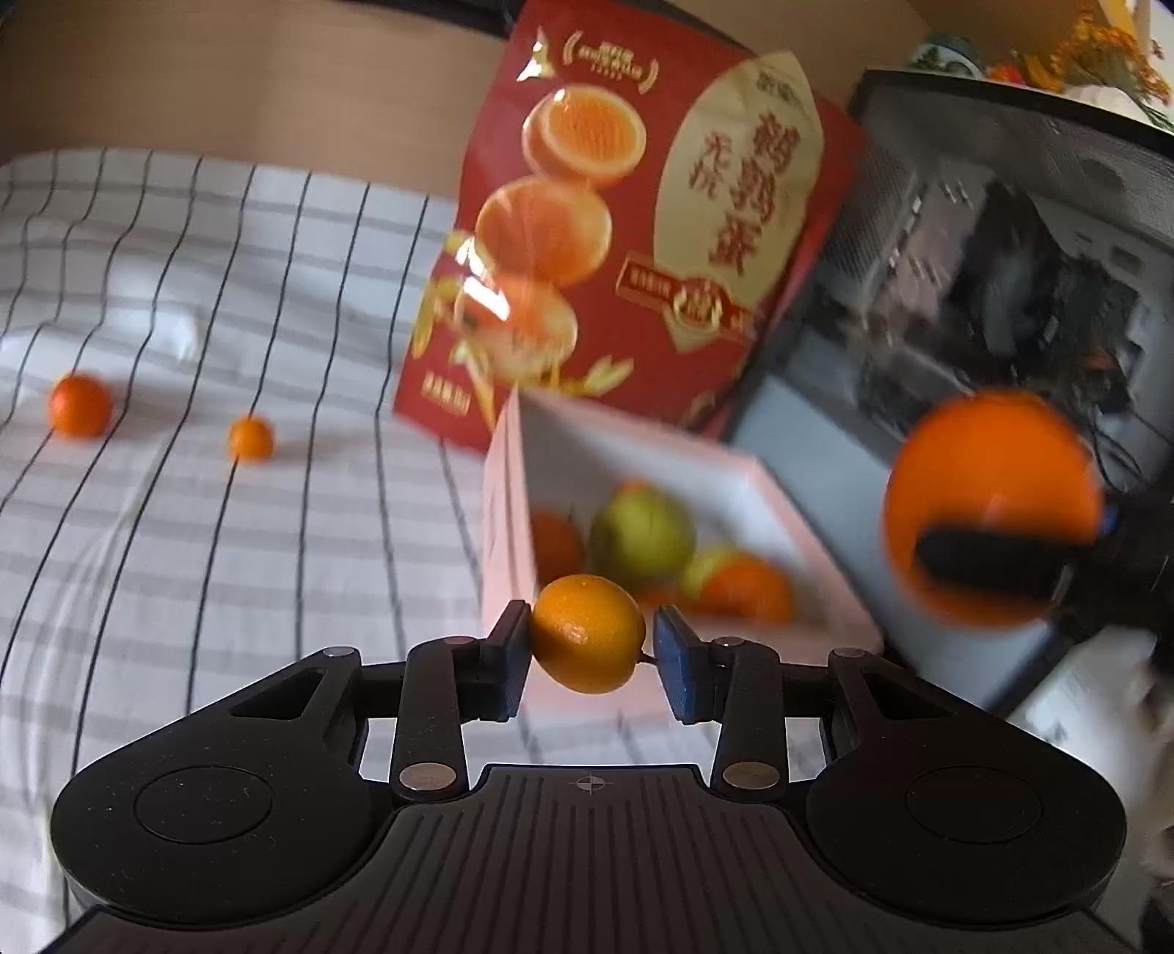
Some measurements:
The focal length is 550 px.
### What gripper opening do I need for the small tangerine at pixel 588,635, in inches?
1.1

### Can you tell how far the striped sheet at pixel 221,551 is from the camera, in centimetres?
22.3

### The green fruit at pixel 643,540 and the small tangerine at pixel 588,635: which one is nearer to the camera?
small tangerine

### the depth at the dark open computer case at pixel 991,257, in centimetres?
26.9

